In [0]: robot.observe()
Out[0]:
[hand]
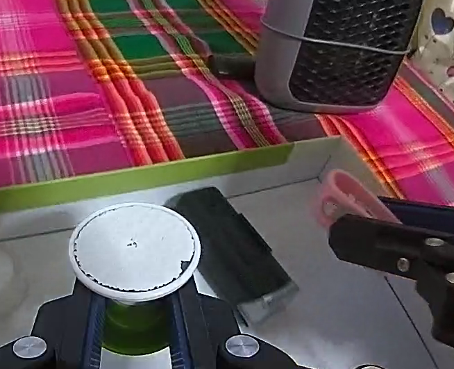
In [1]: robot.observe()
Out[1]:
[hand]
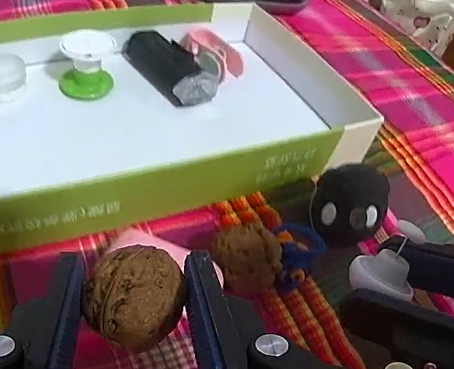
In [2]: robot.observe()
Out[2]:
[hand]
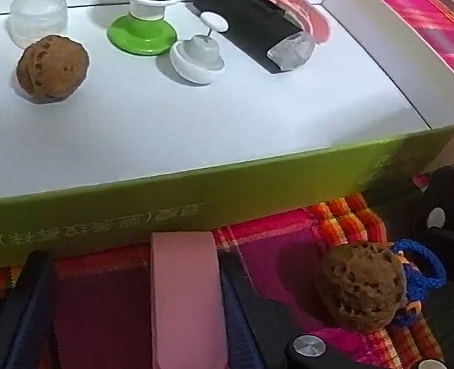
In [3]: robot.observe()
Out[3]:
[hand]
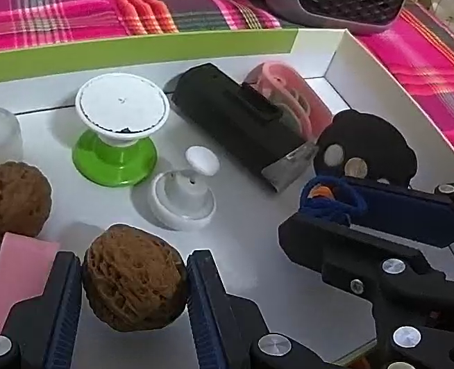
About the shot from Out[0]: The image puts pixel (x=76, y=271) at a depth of 10 centimetres.
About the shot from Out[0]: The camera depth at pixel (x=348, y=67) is 27 centimetres.
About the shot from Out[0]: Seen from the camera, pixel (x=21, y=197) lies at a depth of 16 centimetres.
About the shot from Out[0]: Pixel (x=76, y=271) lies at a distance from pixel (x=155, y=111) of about 18 centimetres.
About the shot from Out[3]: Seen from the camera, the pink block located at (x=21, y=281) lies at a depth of 11 centimetres.
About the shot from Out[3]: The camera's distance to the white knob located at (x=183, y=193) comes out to 15 centimetres.
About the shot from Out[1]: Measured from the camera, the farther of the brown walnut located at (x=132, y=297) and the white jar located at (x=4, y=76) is the white jar.
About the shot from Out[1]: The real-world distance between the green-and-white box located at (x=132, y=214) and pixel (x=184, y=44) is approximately 17 centimetres.
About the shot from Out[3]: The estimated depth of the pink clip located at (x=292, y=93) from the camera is 20 centimetres.
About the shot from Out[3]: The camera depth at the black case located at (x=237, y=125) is 17 centimetres.
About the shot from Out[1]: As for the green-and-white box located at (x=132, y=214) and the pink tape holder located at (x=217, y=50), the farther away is the pink tape holder.
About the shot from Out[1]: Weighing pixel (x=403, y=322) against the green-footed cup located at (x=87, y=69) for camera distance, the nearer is pixel (x=403, y=322).
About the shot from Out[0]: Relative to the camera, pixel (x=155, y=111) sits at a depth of 26 centimetres.
